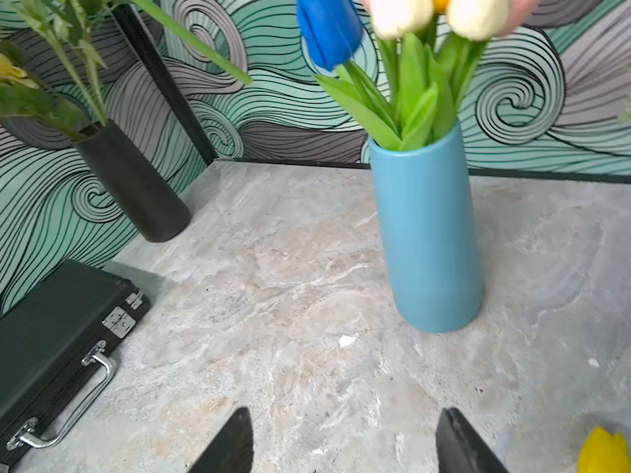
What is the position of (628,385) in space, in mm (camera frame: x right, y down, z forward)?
(284, 126, 287)

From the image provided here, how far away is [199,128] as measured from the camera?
891 millimetres

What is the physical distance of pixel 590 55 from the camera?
1.283ft

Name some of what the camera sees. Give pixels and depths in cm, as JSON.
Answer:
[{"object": "blue vase", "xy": [426, 229], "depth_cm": 29.1}, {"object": "bench", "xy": [293, 301], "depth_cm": 48.7}, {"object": "black case", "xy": [5, 380], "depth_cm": 47.2}]

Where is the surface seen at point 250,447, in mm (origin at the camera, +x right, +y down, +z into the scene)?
(-18, 56, 98)

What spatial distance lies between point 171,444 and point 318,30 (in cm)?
42.7

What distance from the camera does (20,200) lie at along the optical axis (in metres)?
0.644

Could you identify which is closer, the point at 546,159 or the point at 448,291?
the point at 448,291

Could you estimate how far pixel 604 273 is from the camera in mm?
360

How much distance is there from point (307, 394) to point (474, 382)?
180 millimetres

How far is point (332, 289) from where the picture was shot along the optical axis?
478 mm

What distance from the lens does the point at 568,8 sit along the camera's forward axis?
37.4cm

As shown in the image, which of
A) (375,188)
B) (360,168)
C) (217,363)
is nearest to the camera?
(375,188)

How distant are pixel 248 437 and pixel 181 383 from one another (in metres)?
0.415

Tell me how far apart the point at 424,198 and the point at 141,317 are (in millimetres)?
490

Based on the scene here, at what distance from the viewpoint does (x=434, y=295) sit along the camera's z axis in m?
0.341

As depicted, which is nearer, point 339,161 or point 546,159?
point 546,159

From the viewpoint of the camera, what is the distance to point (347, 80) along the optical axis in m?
0.232
